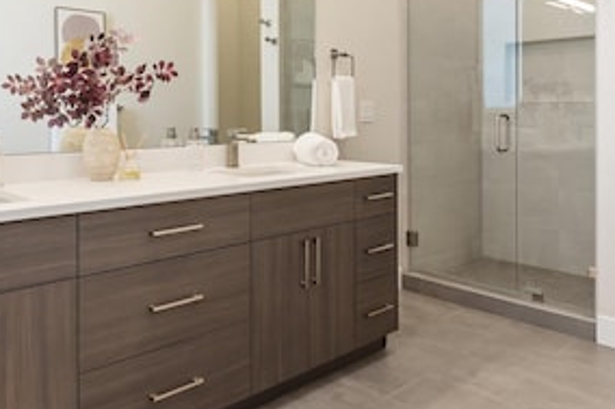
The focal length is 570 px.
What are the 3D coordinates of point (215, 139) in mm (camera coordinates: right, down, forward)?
(-452, -323, 2707)

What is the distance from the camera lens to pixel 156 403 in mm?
1928

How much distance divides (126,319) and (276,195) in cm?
73

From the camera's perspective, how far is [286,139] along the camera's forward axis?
3023 millimetres

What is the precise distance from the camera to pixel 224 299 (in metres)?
2.10

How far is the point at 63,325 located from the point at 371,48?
2460 millimetres

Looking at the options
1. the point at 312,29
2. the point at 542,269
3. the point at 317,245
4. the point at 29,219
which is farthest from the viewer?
the point at 542,269

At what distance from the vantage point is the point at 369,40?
3.42m

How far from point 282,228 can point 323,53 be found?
4.23 feet

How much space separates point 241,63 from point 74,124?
935 millimetres

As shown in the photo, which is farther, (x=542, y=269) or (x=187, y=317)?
(x=542, y=269)

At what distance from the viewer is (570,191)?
350cm

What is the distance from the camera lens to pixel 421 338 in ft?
10.3

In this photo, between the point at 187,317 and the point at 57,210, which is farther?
the point at 187,317

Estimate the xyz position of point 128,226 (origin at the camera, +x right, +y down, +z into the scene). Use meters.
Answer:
(-0.56, 0.06, 1.77)

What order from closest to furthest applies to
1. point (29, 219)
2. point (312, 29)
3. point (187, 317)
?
point (29, 219) < point (187, 317) < point (312, 29)

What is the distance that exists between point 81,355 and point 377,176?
152 centimetres

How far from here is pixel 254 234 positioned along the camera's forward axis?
218 centimetres

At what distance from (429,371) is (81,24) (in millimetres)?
2132

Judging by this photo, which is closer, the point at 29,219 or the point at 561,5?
the point at 29,219

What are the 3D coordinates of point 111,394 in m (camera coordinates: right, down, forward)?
(-0.61, 0.57, 1.80)

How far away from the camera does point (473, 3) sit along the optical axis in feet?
12.4

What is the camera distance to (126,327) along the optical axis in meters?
1.81
